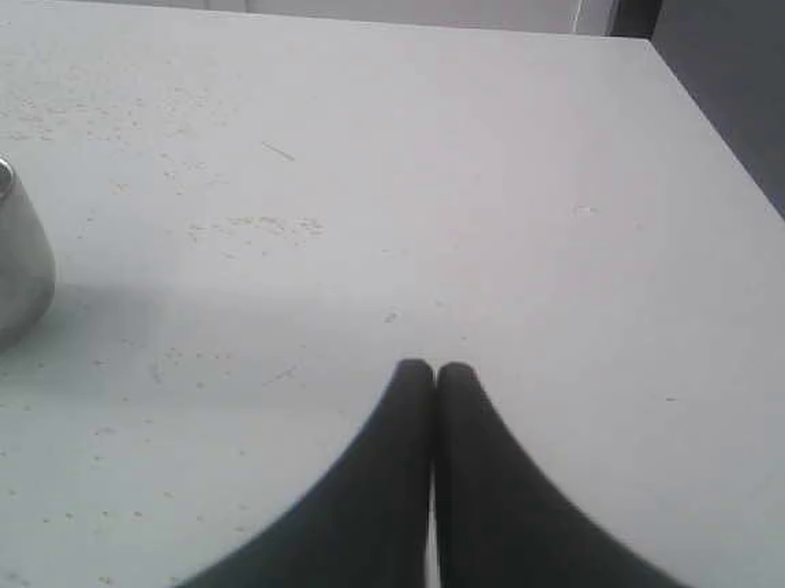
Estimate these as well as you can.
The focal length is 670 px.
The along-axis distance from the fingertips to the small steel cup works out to 7.1 in.
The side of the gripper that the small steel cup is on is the left.
